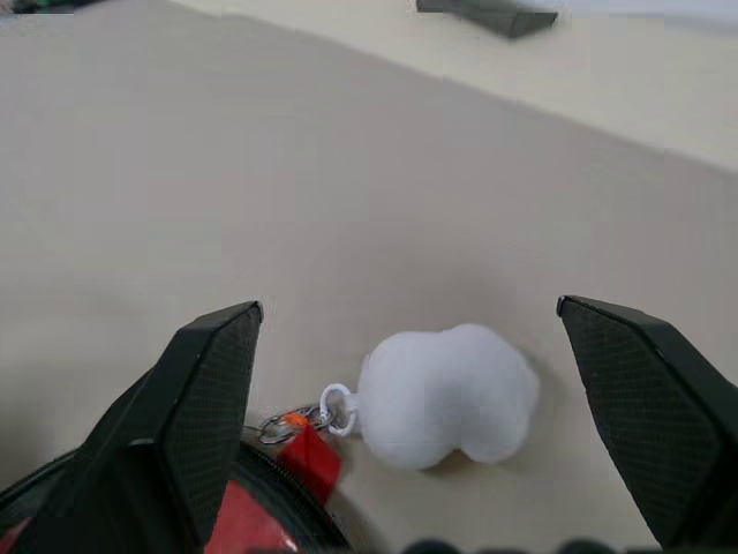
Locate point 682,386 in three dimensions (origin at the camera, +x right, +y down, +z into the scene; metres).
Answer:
(0.047, 0.016, 0.066)

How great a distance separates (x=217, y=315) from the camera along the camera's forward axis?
90 millimetres

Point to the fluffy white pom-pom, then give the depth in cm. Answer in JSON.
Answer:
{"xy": [446, 394], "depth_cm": 15.9}

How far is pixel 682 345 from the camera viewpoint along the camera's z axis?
73mm

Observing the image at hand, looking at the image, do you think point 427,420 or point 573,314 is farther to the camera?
point 427,420

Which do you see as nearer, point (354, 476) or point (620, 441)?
point (620, 441)

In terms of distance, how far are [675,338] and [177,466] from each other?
0.263ft

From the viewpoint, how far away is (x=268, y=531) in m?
0.15

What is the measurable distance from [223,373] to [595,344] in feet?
0.24

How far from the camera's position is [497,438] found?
15.4 cm

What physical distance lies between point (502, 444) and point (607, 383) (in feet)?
0.25

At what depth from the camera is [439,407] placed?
0.520ft

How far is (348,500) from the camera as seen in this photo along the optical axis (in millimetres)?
173

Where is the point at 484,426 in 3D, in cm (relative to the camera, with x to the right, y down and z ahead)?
(4.2, 5.1, 15.5)

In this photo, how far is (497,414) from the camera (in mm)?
155

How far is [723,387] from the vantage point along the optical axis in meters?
0.07
